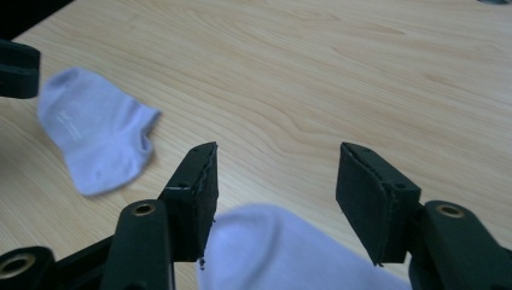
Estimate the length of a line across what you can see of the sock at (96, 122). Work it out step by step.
Physical size ≈ 9.3 cm
Edge pixels: (68, 168), (117, 88)
Apparent size = √((117 − 68)² + (168 − 88)²) = 94 px
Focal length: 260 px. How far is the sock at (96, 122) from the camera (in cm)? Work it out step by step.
Distance from the camera = focal length × physical size / apparent size = 260 × 9.3 / 94 = 25.7 cm
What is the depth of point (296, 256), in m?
0.168
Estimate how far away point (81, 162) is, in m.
0.235
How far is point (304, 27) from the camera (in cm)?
30.1
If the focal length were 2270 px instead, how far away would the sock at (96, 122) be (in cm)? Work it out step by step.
Distance from the camera = focal length × physical size / apparent size = 2270 × 9.3 / 94 = 224.6 cm
